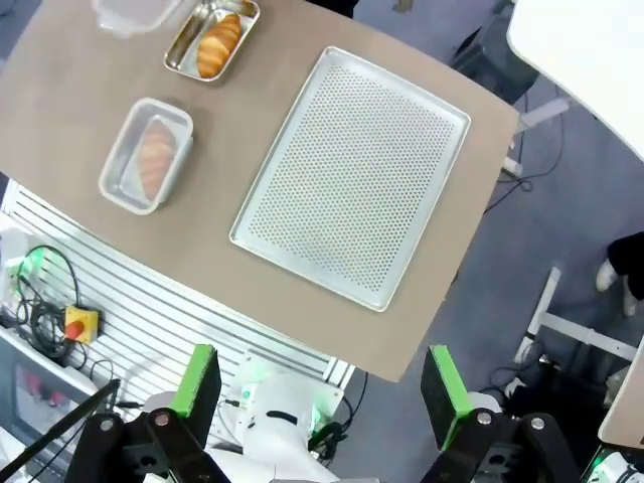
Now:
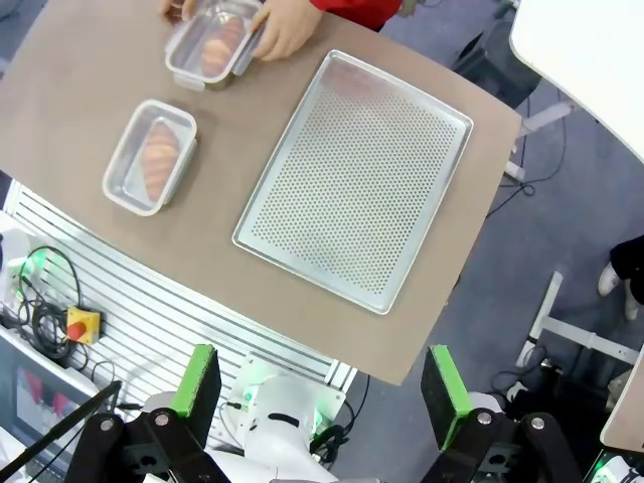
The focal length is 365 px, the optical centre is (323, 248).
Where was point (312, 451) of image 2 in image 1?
[310, 448]
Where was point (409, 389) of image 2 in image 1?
[406, 387]
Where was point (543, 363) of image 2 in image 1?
[542, 359]
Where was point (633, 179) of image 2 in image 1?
[631, 175]
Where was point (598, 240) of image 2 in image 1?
[595, 236]
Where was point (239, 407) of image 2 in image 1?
[238, 404]
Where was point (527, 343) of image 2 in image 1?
[525, 339]
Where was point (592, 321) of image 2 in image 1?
[590, 317]
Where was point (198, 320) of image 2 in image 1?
[198, 319]
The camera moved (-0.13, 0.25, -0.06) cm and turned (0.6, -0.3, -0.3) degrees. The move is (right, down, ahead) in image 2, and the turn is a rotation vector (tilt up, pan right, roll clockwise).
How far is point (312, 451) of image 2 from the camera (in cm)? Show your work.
In image 1: (310, 448)
Lens distortion: too large to triangulate
Depth ≈ 67.3 cm
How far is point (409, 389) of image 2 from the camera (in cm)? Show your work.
In image 1: (406, 387)
Lens distortion: too large to triangulate
Depth ≈ 159.4 cm
